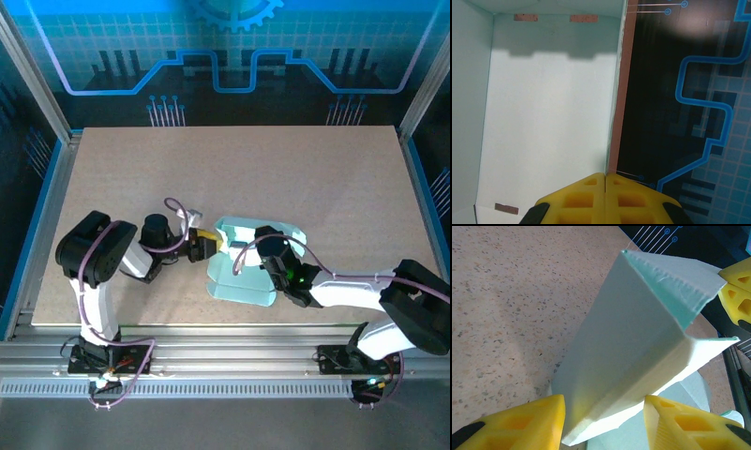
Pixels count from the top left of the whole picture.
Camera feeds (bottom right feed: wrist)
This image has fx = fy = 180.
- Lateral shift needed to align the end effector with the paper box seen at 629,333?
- Right 10 mm
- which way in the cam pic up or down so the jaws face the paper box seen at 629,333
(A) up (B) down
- A
